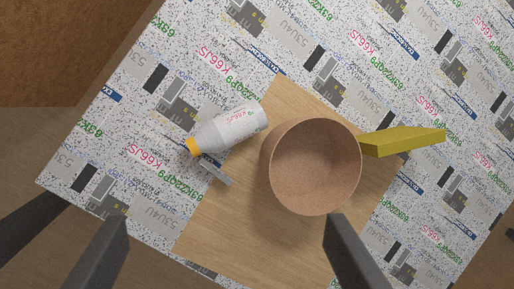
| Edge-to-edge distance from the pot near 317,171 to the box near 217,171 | 4.7 centimetres |
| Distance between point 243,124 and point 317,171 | 17.4 centimetres |
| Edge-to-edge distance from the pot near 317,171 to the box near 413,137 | 1.7 centimetres |
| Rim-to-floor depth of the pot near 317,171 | 6.8 centimetres |
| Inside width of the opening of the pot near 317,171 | 14.6 centimetres |
